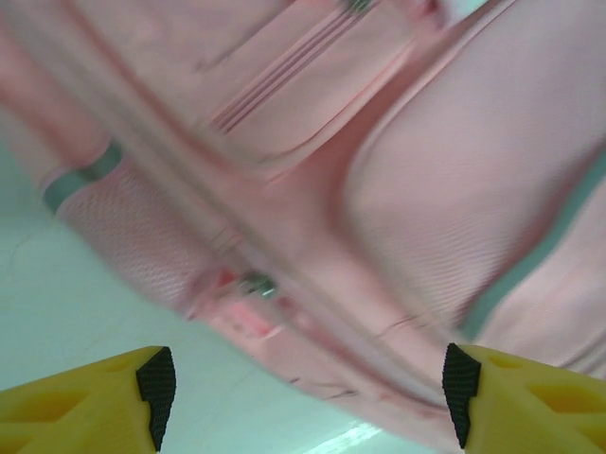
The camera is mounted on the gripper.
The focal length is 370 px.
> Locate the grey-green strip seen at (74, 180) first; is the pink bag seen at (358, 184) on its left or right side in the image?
Right
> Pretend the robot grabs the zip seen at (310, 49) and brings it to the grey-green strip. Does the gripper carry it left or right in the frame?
Left
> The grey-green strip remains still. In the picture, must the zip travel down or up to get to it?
Down
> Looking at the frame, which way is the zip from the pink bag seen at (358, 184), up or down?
Up
